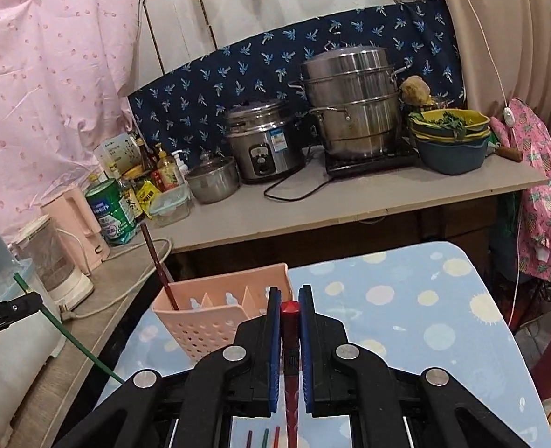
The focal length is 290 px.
more distant: point (x=107, y=128) or point (x=182, y=333) = Point (x=107, y=128)
point (x=119, y=108) distance from point (x=126, y=137) = 14.6 cm
point (x=126, y=137) depth from viewpoint = 116.7 cm
camera-to-point (x=217, y=311) distance = 31.8 cm
